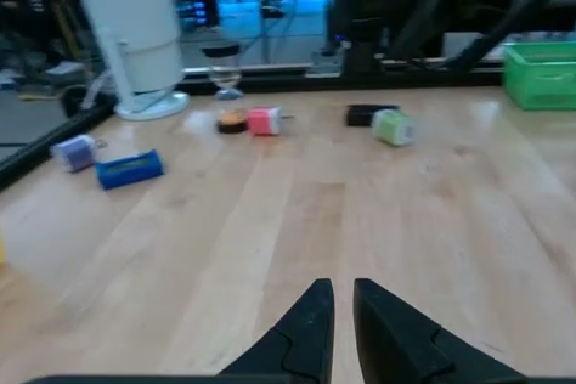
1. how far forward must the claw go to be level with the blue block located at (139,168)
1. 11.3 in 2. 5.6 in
1
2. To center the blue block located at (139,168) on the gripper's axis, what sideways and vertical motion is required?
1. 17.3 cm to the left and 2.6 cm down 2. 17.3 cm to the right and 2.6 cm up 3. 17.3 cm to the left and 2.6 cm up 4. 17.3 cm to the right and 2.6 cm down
1
